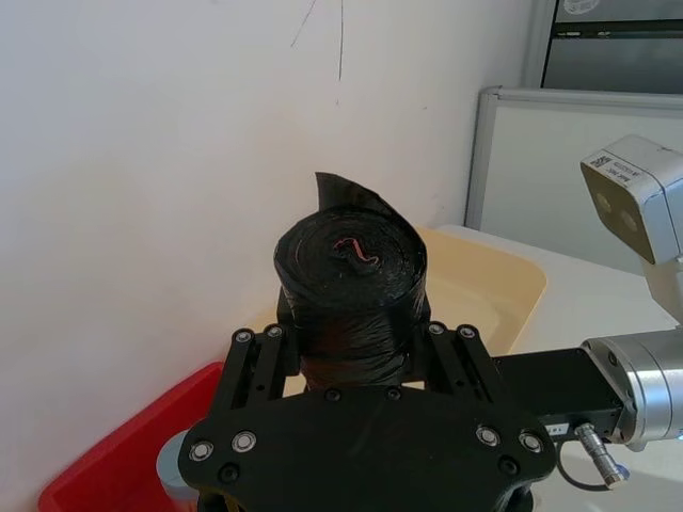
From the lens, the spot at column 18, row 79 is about 247 millimetres away.
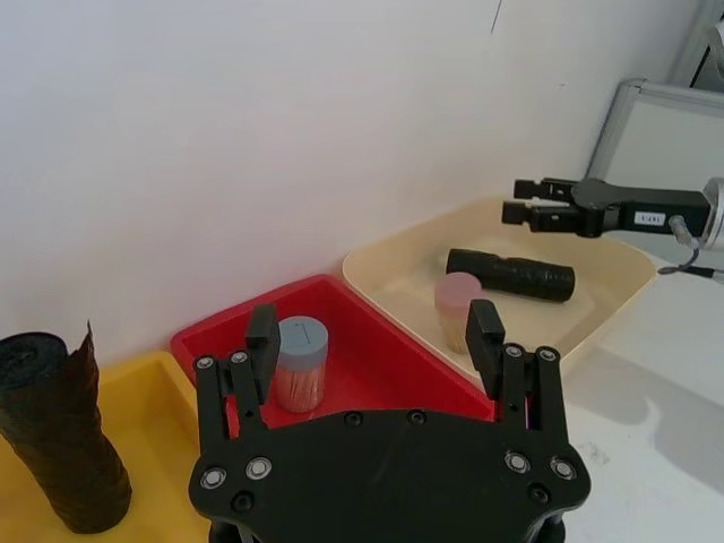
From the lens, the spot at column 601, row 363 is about 547 millimetres away.
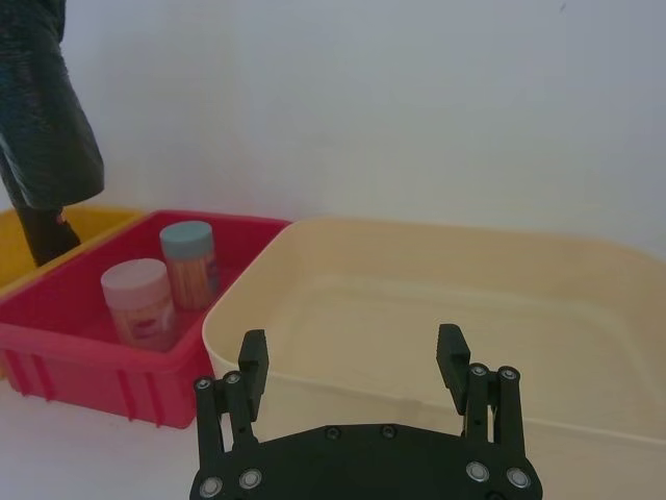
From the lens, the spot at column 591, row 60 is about 337 millimetres away.
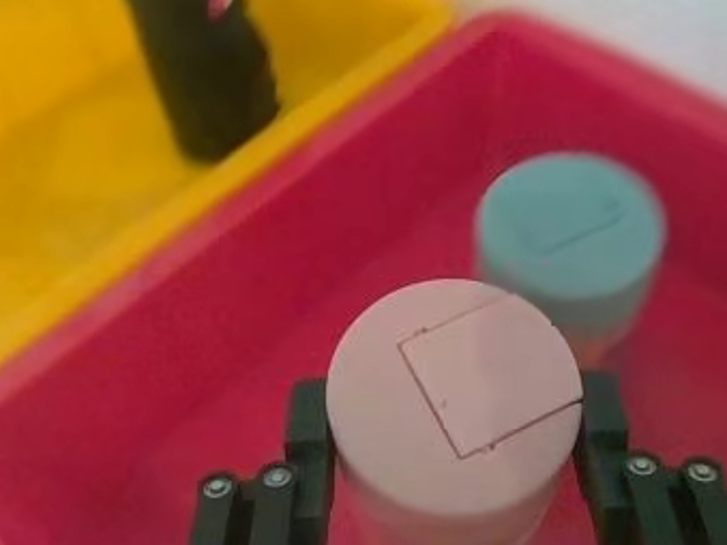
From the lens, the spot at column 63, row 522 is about 250 millimetres away.
